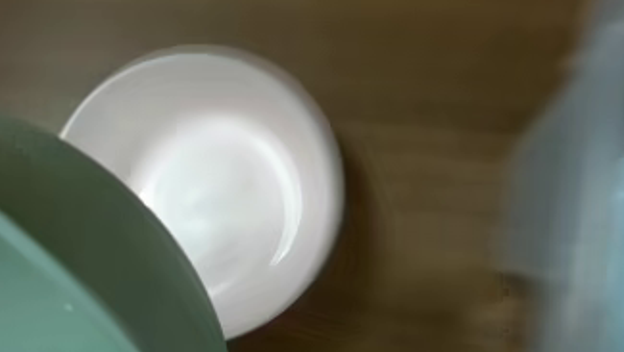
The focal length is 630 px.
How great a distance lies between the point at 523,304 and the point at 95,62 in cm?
23.4

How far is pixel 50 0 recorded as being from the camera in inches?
12.39

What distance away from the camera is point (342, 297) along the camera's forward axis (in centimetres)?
28.6

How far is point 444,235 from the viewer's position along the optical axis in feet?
0.954

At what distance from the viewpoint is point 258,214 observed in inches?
11.39

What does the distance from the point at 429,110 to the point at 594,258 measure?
154 millimetres

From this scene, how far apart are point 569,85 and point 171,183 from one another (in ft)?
0.622

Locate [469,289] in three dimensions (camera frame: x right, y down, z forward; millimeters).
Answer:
(69, 51, 286)

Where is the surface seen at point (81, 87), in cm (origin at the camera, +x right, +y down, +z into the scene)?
(-11.7, -4.5, 30.5)

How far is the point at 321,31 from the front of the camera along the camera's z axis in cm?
30.9

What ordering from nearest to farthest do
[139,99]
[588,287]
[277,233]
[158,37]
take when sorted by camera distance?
[588,287] → [139,99] → [277,233] → [158,37]

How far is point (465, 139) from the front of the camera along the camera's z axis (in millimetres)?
298

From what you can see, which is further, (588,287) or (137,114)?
(137,114)

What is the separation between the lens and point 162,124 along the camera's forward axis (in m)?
0.286

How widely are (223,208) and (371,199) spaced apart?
0.226 feet

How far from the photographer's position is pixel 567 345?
15.3 centimetres

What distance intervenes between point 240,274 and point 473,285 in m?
0.104

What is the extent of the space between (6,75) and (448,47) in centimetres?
22.1

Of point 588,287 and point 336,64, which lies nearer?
point 588,287

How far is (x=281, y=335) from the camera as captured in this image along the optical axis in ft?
0.932

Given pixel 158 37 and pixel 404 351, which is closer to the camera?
pixel 404 351

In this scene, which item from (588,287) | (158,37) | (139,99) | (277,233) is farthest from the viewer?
(158,37)

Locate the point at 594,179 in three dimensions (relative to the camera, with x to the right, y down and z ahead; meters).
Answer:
(0.068, 0.001, 0.160)
